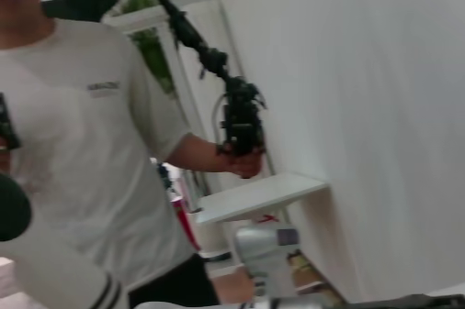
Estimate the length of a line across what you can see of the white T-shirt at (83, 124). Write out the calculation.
True span ≈ 48.4 cm
Edge pixels: (28, 46), (181, 264)
Span in the image = sqrt((181 - 28)^2 + (264 - 46)^2) = 266 px
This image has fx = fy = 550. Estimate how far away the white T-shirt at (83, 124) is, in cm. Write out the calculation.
Depth = focal length * true span / span in the image = 550 * 48.4 / 266 = 100.1 cm
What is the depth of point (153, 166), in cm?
112.0
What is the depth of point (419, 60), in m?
1.089
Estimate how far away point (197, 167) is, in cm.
118.0
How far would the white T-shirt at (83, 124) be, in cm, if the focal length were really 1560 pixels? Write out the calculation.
Depth = focal length * true span / span in the image = 1560 * 48.4 / 266 = 283.8 cm
